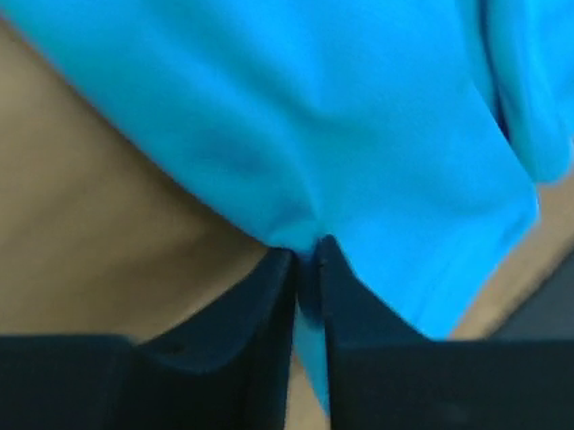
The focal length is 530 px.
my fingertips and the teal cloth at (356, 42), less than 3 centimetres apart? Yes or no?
no
